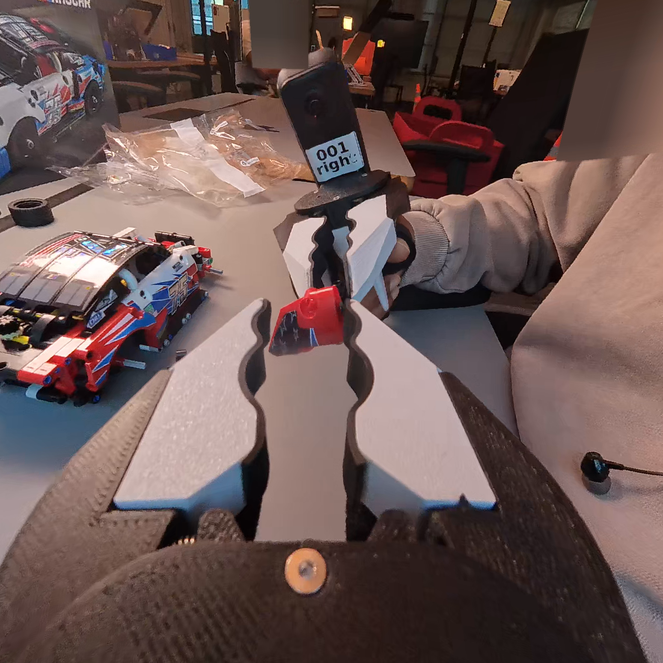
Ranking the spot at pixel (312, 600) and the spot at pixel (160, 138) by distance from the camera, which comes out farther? the spot at pixel (160, 138)
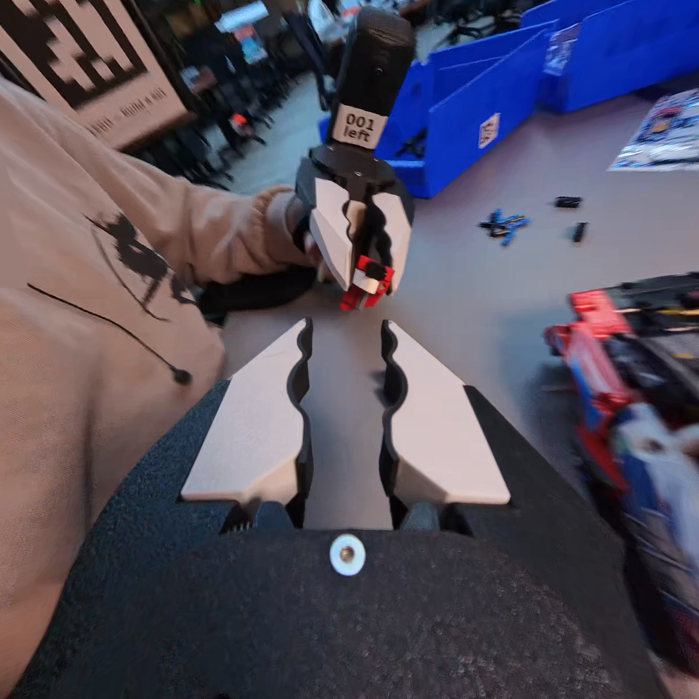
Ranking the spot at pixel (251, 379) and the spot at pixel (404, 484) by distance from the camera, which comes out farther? the spot at pixel (251, 379)
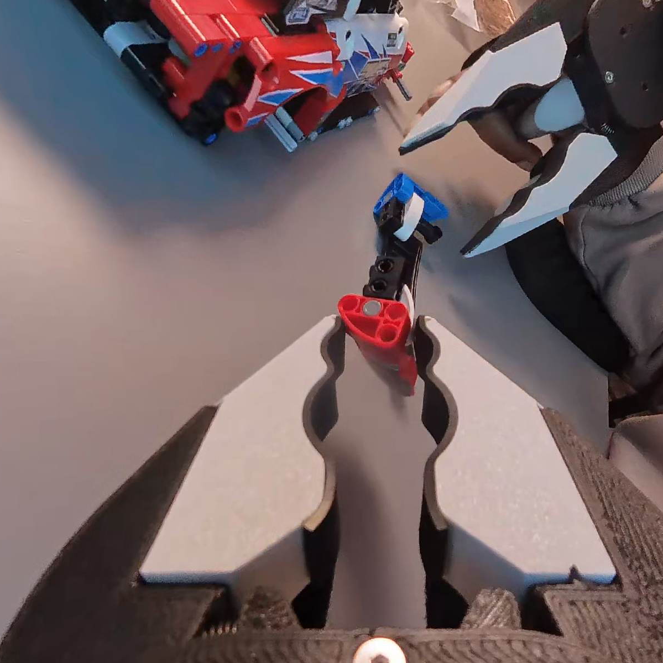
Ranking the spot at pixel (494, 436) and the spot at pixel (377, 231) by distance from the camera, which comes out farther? the spot at pixel (377, 231)
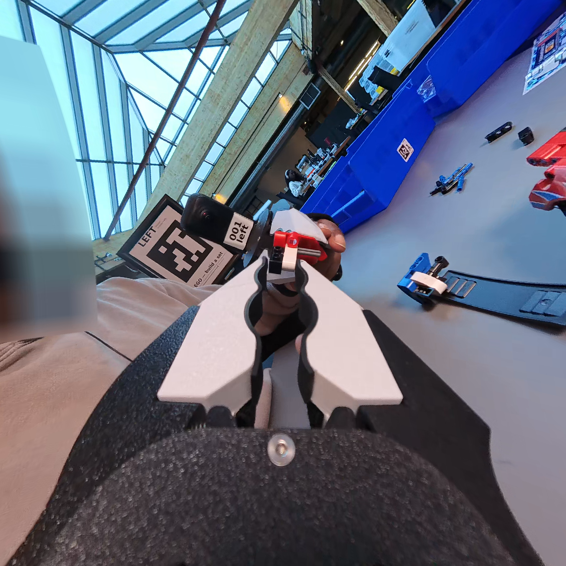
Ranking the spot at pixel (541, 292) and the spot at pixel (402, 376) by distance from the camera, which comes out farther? the spot at pixel (541, 292)
